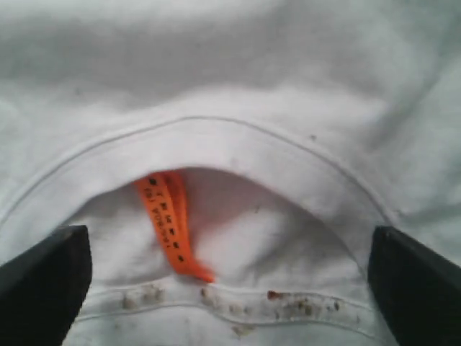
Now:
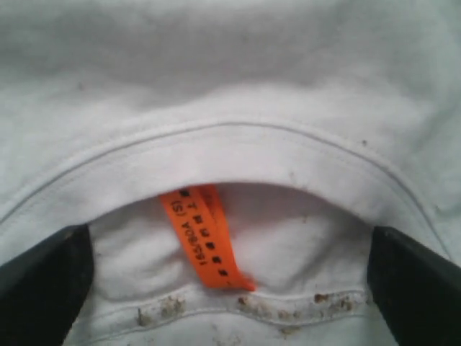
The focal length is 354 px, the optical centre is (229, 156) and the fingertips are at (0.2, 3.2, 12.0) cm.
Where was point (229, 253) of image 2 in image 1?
[185, 239]
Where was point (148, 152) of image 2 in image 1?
[128, 145]
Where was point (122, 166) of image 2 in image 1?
[106, 157]
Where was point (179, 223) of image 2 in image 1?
[150, 208]
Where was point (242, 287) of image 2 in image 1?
[199, 276]
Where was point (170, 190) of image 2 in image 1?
[142, 176]
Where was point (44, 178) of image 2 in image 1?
[50, 167]
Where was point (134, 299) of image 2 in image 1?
[120, 282]
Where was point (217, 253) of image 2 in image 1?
[177, 238]
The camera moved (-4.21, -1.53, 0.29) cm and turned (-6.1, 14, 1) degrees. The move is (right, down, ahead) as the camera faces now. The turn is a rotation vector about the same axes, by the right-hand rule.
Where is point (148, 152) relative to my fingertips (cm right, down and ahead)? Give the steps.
Match in image 1: (128, 145)
Lens distortion: small
Without the rotation = (128, 145) rotated by (6.1, -14, -1) degrees = (23, 106)
Disparity in x = 23 - 148 = -125 px
Pixels from centre = 23 - 229 = -206 px
Depth = (focal length * move right - pixels from centre * move ahead) / disparity = (354 * (-4.21) - (-206) * 0.29) / (-125) = (-1490.34 - (-59.74)) / (-125) = -1430.6 / (-125) = 11.4 cm
Right of the camera = (x - centre x) * depth / focal length = (148 - 229) * 11.4 / 354 = -2.6 cm
Down from the camera = (y - centre y) * depth / focal length = (152 - 156) * 11.4 / 354 = -0.1 cm
Offset = (right, down, depth) - fingertips = (-2.6, -0.1, 11.4) - (0.2, 3.2, 12.0) = (-2.8, -3.3, -0.6) cm
Between the fingers? no
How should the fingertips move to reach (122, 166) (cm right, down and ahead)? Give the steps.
Match in image 1: (106, 157)
Lens distortion: small
Without the rotation = (106, 157) rotated by (6.1, -14, -1) degrees = (-4, 120)
Disparity in x = -4 - 122 = -126 px
Pixels from centre = -4 - 229 = -233 px
Depth = (focal length * move right - pixels from centre * move ahead) / disparity = (354 * (-4.21) - (-233) * 0.29) / (-126) = (-1490.34 - (-67.57)) / (-126) = -1422.77 / (-126) = 11.3 cm
Right of the camera = (x - centre x) * depth / focal length = (122 - 229) * 11.3 / 354 = -3.4 cm
Down from the camera = (y - centre y) * depth / focal length = (166 - 156) * 11.3 / 354 = 0.3 cm
Offset = (right, down, depth) - fingertips = (-3.4, 0.3, 11.3) - (0.2, 3.2, 12.0) = (-3.6, -2.9, -0.7) cm
Between the fingers? no
